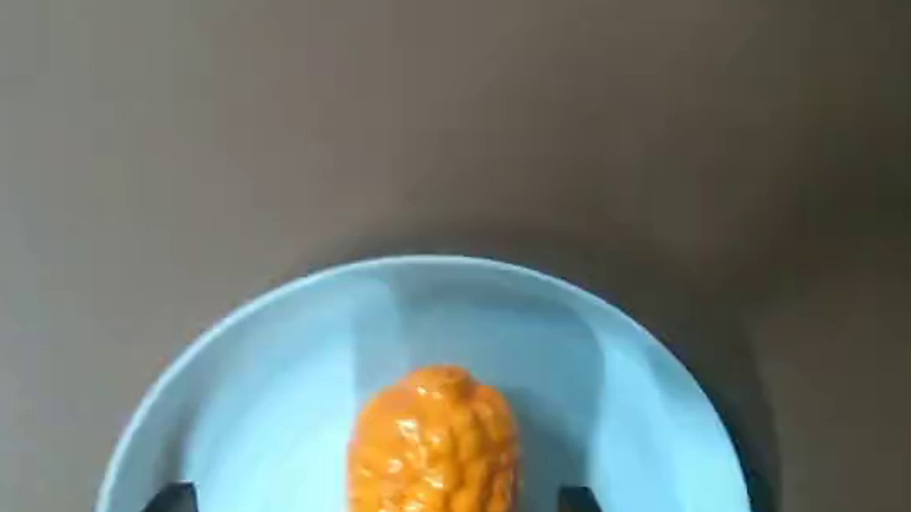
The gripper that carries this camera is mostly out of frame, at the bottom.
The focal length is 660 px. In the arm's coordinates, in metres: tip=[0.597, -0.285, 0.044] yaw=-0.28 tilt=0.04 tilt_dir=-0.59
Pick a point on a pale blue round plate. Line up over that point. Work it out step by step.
Pale blue round plate: pixel (256, 418)
Where the gripper would land: (382, 492)
Offset right in the image ≈ -0.038 m
Offset up in the image ≈ 0.006 m
Image right, in the arm's axes = (cos(yaw), sin(yaw)) = (cos(-0.28), sin(-0.28)) = (0.961, -0.276)
Image up, in the arm's axes = (-sin(yaw), cos(yaw)) = (0.276, 0.961)
Move = offset right × image right + offset up × image up = -0.038 × (0.961, -0.276) + 0.006 × (0.276, 0.961) = (-0.035, 0.016) m
New position = tip + move = (0.597, -0.285) + (-0.035, 0.016) = (0.562, -0.269) m
Distance to move = √((-0.035)² + 0.016²) = 0.038 m
Lined up before moving (within 0.02 m)? 0.038 ≥ 0.02, so no
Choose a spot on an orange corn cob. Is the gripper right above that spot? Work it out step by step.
Orange corn cob: pixel (433, 485)
Where the gripper would land: (382, 492)
Offset right in the image ≈ 0.012 m
Offset up in the image ≈ 0.002 m
Image right, in the arm's axes = (cos(yaw), sin(yaw)) = (cos(-0.28), sin(-0.28)) = (0.961, -0.276)
Image up, in the arm's axes = (-sin(yaw), cos(yaw)) = (0.276, 0.961)
Move = offset right × image right + offset up × image up = 0.012 × (0.961, -0.276) + 0.002 × (0.276, 0.961) = (0.012, -0.001) m
New position = tip + move = (0.597, -0.285) + (0.012, -0.001) = (0.609, -0.286) m
Distance to move = √(0.012² + (-0.001)²) = 0.012 m
Lined up (within 0.02 m)? 0.012 < 0.02, so yes
